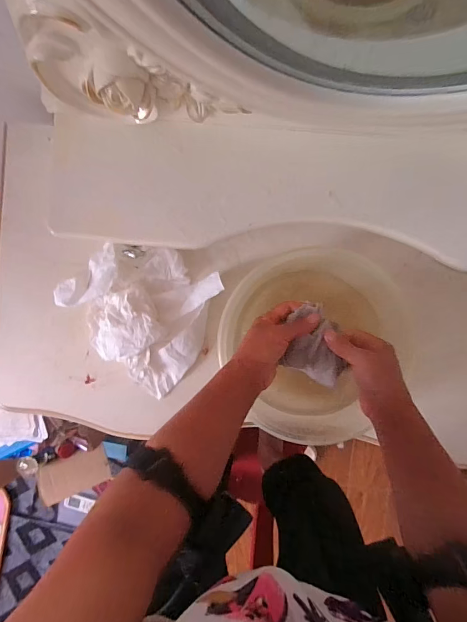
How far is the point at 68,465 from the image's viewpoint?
0.883 m

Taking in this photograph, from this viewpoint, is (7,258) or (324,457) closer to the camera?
(7,258)

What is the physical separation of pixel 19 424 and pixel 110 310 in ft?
1.508

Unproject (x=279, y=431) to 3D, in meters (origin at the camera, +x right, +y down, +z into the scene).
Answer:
(0.061, 0.159, 0.463)

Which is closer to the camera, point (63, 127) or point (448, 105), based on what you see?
point (448, 105)

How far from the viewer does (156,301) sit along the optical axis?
1.710 feet

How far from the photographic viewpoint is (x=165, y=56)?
296mm

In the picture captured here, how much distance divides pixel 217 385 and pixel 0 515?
56.86 inches

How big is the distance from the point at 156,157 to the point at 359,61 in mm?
281

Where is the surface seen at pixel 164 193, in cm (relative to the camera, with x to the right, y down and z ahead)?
(-9.9, -16.8, 50.0)

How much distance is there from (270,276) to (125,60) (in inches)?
11.22

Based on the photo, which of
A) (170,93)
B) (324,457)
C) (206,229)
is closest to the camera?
(170,93)

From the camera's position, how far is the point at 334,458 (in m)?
1.222

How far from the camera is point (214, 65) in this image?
30.4 cm

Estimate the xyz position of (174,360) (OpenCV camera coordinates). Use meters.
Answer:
(-0.087, 0.073, 0.514)

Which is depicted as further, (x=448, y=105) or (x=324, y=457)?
(x=324, y=457)

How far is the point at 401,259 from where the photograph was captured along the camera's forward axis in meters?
0.523

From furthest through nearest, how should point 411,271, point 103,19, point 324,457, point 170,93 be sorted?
1. point 324,457
2. point 411,271
3. point 170,93
4. point 103,19

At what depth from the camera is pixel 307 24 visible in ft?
1.596

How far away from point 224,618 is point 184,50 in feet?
1.333

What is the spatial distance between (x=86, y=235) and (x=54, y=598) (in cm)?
42.5

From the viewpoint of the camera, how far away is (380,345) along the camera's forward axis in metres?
0.387

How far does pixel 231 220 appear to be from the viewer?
0.433 meters
